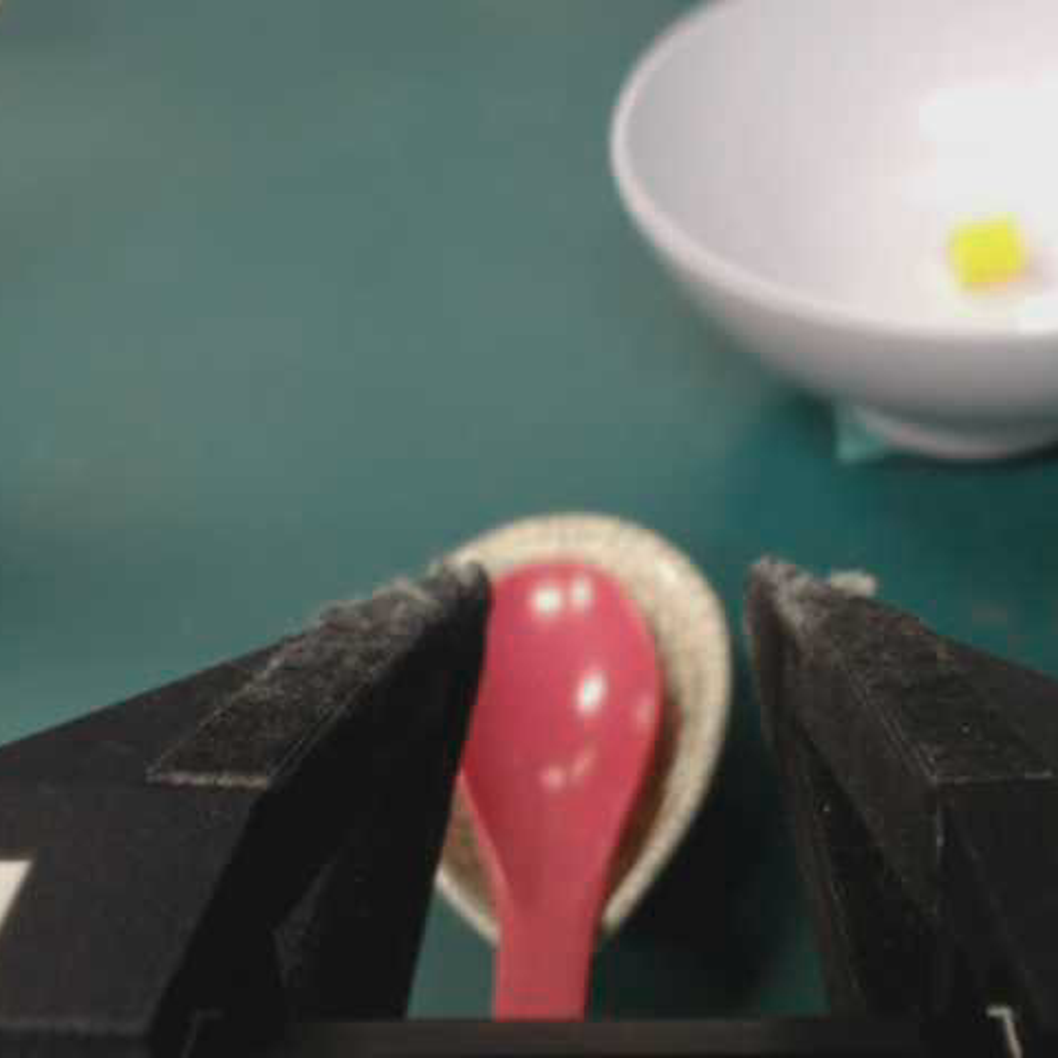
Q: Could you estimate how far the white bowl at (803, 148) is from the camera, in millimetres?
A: 356
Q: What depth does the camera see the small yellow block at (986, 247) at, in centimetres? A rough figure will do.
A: 33
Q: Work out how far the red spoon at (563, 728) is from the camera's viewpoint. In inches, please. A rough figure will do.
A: 10
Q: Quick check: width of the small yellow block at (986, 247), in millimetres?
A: 16
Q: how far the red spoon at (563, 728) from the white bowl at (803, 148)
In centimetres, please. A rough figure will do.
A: 18
